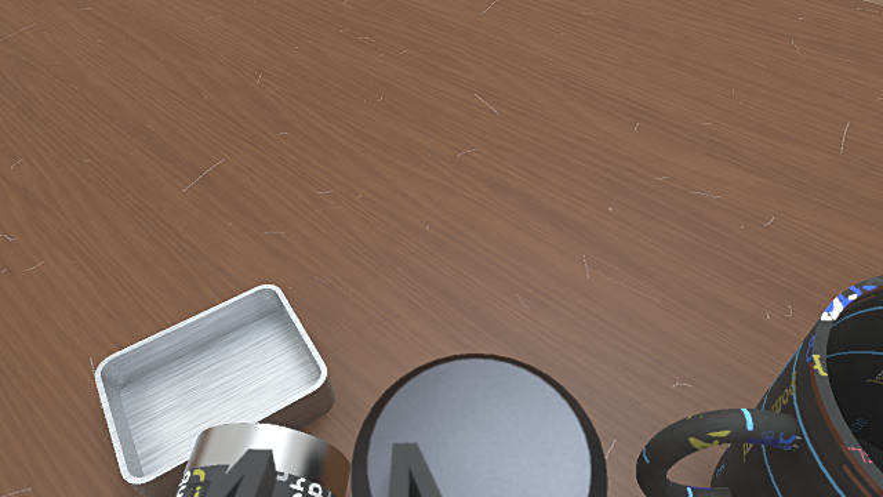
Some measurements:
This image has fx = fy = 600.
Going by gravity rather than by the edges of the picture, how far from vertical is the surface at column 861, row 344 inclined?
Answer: 1°
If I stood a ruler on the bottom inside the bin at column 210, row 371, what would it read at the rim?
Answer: 0.02 m
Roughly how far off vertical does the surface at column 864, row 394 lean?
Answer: 1°
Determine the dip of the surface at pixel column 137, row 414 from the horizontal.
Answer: 0°
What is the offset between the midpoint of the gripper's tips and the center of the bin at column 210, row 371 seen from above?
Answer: 0.12 m
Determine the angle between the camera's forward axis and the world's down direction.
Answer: 42°
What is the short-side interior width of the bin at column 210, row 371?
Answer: 0.06 m
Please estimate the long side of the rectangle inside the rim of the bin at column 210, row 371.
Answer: 0.08 m
